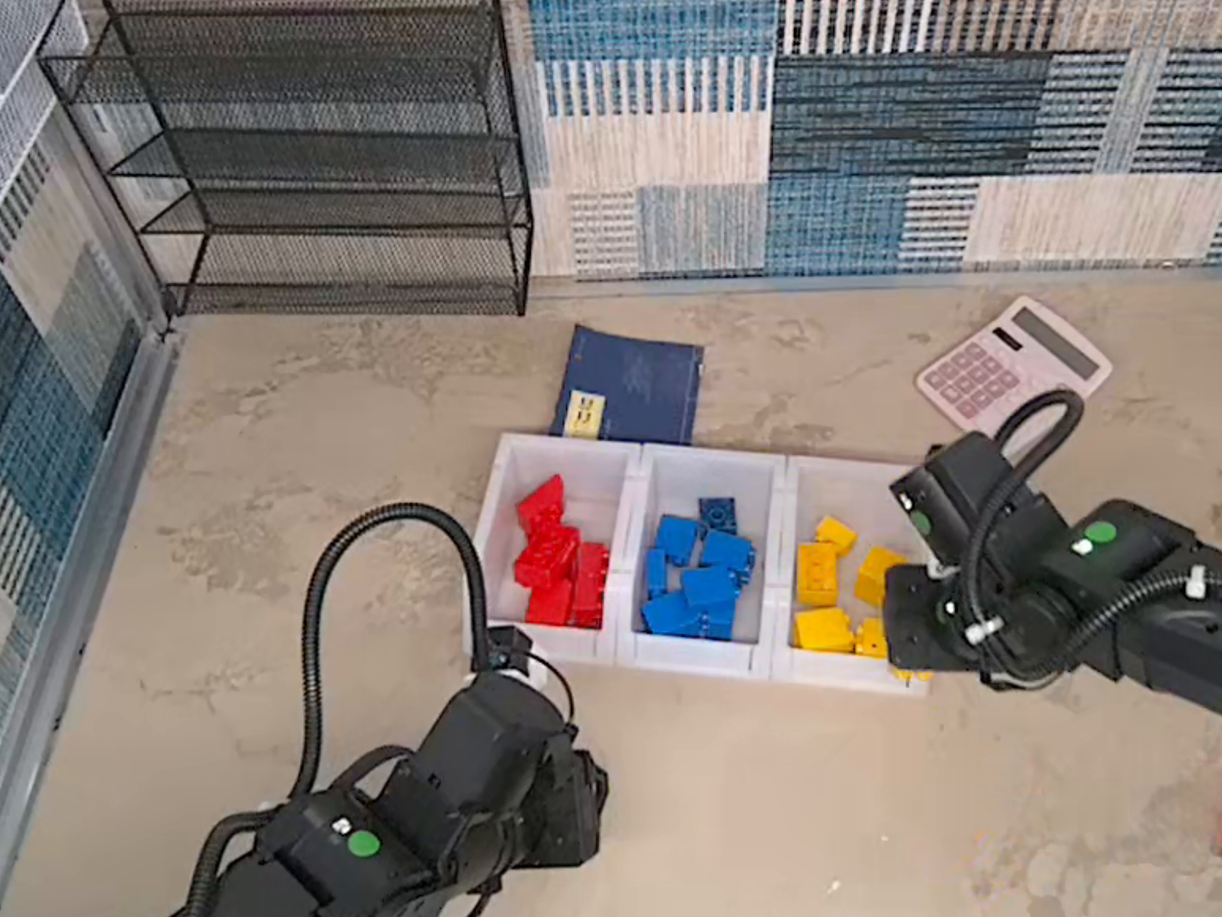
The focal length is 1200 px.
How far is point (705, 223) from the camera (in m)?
1.211
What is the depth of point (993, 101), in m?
1.113
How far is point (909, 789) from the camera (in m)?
0.901
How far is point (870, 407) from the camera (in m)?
1.128
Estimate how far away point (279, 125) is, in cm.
111.5
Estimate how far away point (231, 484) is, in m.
1.087
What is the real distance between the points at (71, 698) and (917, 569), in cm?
68.4
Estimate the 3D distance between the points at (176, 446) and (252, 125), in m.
0.306
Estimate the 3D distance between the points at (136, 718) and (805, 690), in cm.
53.2
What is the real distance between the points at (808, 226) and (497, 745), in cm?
72.9
